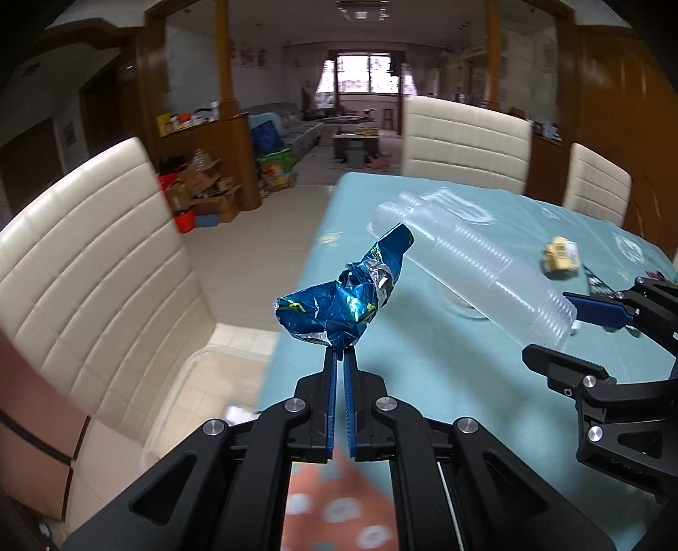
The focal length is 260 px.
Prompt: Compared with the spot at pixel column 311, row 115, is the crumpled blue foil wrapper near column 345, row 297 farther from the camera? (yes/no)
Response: no

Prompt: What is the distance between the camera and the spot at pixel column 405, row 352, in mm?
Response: Its depth is about 215 mm.

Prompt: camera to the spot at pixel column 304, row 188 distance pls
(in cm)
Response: About 247.0 cm from the camera.

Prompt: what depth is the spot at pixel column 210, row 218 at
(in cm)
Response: Looks like 197.0 cm.

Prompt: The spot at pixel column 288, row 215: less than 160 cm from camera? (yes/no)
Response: no

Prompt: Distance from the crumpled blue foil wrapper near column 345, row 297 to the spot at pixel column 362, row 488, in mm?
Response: It comes to 130 mm.

